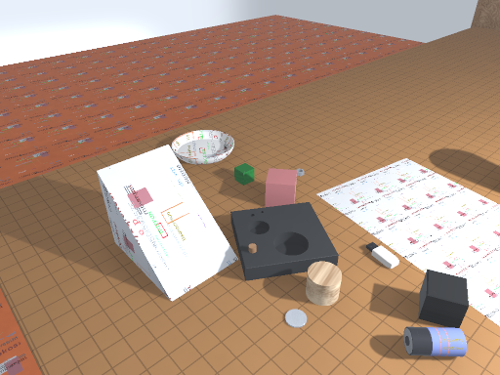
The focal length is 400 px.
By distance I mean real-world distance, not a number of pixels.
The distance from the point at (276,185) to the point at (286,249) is 0.102 meters.
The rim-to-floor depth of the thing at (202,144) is 0.016 meters.
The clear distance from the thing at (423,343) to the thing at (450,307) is 0.013 meters.
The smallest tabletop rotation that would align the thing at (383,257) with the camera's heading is 31 deg.
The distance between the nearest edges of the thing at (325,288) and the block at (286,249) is 0.016 meters.
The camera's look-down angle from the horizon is 33 deg.
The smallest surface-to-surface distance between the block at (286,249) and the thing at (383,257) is 0.048 meters.
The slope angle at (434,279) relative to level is 0 deg.
